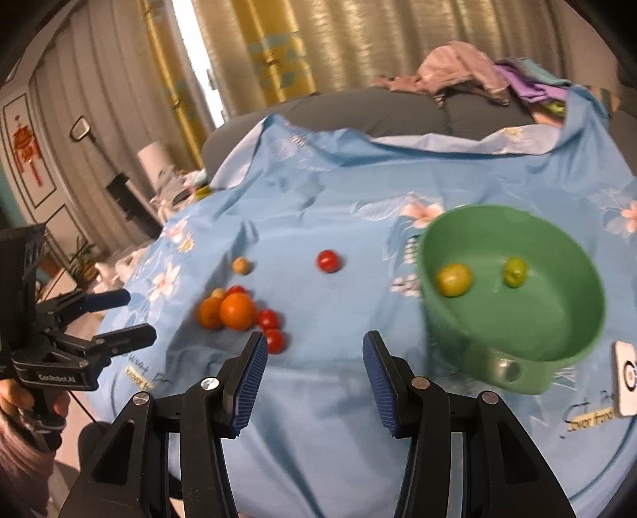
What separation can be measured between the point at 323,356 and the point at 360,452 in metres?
0.10

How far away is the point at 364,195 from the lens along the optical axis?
1.450 ft

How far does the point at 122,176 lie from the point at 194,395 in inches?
59.98

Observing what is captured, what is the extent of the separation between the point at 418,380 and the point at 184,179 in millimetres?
932

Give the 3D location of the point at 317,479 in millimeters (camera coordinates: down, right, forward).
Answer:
(167, 0, 146)

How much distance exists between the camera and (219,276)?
347 millimetres

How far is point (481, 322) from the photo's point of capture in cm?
20.8

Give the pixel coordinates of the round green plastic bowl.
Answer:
(557,331)

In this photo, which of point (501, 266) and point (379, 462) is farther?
point (501, 266)

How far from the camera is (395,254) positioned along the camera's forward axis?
0.31 meters

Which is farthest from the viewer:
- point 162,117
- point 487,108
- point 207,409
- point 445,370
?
point 162,117

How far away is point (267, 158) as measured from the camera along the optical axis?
602mm

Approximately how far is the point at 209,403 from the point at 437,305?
0.15m

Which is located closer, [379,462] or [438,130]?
[379,462]

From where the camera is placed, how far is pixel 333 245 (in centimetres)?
36.2

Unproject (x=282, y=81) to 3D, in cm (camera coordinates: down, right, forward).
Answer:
(-82.7, -14.8, 81.0)

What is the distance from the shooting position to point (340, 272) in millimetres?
320

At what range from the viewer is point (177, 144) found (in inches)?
41.95
